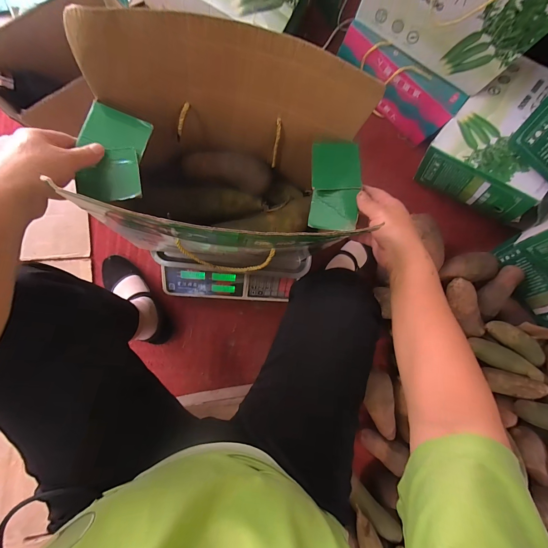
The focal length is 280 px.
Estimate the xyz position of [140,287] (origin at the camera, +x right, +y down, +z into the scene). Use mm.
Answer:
(-308, 31, 643)

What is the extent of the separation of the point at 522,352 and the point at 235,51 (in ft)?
3.04

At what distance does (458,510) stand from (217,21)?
0.48 meters

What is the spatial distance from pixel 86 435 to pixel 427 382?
0.46m

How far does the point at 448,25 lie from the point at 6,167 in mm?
822

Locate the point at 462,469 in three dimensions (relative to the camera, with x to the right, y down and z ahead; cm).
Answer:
(14.9, 15.4, 21.9)

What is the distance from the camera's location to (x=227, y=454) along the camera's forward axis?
330mm

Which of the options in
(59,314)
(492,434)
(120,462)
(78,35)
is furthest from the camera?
(120,462)

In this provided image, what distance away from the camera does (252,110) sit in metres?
0.41

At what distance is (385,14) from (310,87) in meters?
0.51

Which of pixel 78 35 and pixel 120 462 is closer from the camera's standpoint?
pixel 78 35

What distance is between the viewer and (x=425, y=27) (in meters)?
0.61

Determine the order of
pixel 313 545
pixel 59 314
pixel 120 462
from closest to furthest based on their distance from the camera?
1. pixel 313 545
2. pixel 59 314
3. pixel 120 462

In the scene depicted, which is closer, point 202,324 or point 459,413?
point 459,413

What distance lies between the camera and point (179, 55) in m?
0.32

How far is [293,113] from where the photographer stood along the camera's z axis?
1.290ft

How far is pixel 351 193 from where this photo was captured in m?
0.40

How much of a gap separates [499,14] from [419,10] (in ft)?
0.50

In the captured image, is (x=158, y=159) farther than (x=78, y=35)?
Yes

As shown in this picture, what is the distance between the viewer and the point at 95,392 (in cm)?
42.1

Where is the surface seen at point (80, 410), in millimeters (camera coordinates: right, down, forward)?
(-279, 197, 400)

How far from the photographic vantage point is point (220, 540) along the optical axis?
205 mm

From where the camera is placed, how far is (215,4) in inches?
24.22
